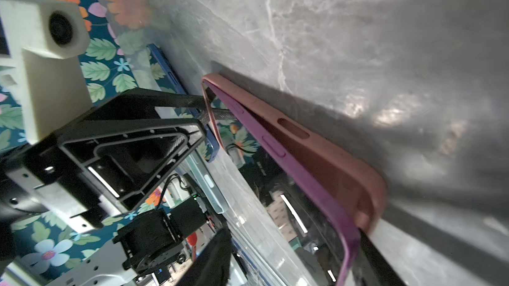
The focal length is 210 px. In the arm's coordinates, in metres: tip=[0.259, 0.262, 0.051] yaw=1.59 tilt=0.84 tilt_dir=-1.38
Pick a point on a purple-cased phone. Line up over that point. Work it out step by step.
Purple-cased phone: at (307, 187)
Spot straight below the gripper: (296, 226)
Offset right in the picture ≈ 0.001 m
Offset up in the picture ≈ 0.026 m
Picture right, in the arm's axes = (cos(yaw), sin(yaw)) = (cos(1.59), sin(1.59)) = (-0.019, 1.000)
Picture up, in the arm's axes = (-sin(yaw), cos(yaw)) = (-1.000, -0.019)
Move = offset right × picture right + offset up × picture up = 0.001 × (-0.019, 1.000) + 0.026 × (-1.000, -0.019) = (-0.026, 0.001) m
New position = tip + move = (0.259, 0.262) + (-0.026, 0.001) = (0.233, 0.263) m
Distance to move = √((-0.026)² + 0.001²) = 0.026 m
Already lined up (within 0.02 m)? 0.026 ≥ 0.02, so no
